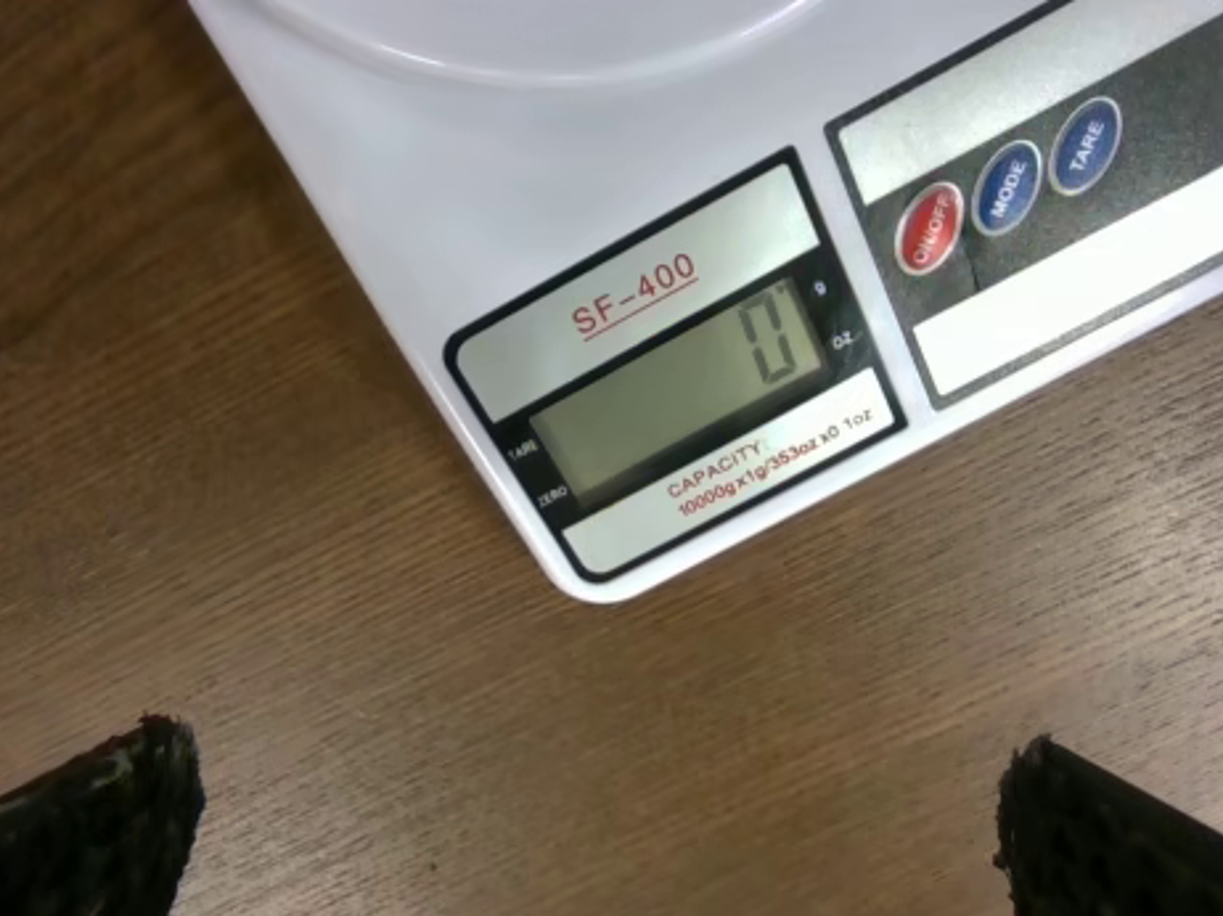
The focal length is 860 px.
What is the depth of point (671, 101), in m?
0.137
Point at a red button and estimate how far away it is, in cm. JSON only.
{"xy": [927, 229], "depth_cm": 14.8}
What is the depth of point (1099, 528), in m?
0.185
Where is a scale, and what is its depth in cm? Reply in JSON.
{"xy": [747, 229], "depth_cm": 14.5}
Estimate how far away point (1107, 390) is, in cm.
17.7
